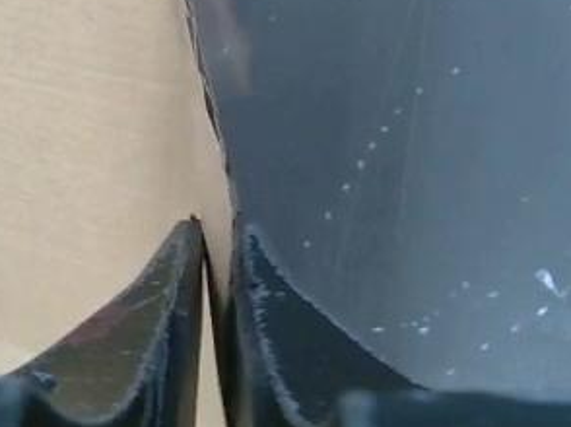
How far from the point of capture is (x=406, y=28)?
12.13 inches

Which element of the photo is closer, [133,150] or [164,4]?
[164,4]

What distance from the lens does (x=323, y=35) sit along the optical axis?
0.317m

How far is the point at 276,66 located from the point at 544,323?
0.145 m

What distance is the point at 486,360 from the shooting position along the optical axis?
0.294 meters

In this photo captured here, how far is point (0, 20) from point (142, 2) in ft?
0.107

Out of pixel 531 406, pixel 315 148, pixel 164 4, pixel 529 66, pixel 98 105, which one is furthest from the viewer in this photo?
pixel 315 148

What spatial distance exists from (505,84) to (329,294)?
0.107 m

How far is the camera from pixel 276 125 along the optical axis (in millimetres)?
320

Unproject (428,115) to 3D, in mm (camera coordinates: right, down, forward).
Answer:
(56, -39, 304)

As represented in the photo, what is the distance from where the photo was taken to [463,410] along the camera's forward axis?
3.5cm

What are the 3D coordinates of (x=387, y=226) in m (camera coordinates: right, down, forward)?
(0.040, 0.004, 0.306)

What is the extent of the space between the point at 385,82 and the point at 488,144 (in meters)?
0.047

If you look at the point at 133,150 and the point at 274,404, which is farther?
the point at 133,150

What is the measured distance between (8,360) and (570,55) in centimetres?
26.3

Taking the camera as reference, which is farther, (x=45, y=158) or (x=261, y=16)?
(x=261, y=16)

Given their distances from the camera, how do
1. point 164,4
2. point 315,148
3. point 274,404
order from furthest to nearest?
1. point 315,148
2. point 164,4
3. point 274,404

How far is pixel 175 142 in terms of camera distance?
149mm

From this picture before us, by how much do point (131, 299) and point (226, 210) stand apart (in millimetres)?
32

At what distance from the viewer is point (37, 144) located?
0.163 metres

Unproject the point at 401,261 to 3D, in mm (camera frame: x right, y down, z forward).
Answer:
(45, 18, 304)

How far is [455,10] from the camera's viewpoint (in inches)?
11.94

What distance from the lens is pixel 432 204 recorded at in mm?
302
